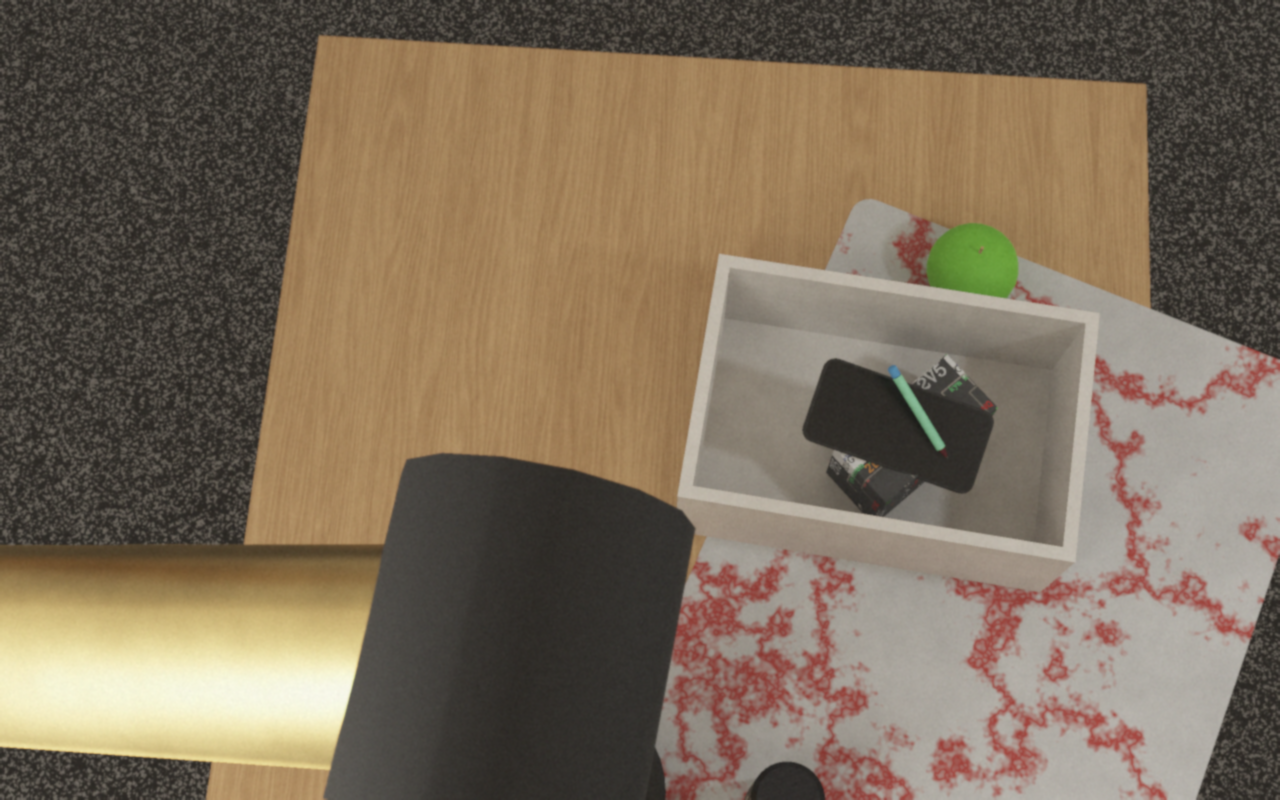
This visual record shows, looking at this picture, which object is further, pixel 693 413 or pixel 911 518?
pixel 911 518

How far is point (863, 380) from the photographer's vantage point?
4.230 ft

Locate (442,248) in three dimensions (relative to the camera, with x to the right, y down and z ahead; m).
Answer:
(-0.172, -0.132, 1.439)

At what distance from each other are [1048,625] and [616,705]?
85.9 cm

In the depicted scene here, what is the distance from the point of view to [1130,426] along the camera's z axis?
4.532 ft

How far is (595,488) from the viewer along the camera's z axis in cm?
55.5

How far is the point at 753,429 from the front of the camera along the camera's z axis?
1382 millimetres

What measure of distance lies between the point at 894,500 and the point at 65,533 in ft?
4.012

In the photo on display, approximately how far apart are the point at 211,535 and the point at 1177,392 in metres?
1.233

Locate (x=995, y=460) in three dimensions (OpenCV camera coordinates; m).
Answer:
(0.296, 0.050, 1.371)

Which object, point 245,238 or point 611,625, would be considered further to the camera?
point 245,238

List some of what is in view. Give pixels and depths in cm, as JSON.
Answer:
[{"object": "pen", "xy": [917, 410], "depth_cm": 127.5}]

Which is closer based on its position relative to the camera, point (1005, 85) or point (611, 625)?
point (611, 625)

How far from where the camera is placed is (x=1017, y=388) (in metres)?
1.390

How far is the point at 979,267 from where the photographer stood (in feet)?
4.437

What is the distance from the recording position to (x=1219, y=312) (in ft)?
7.094

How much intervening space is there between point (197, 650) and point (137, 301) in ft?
5.522

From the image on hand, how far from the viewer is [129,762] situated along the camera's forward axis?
2011 mm
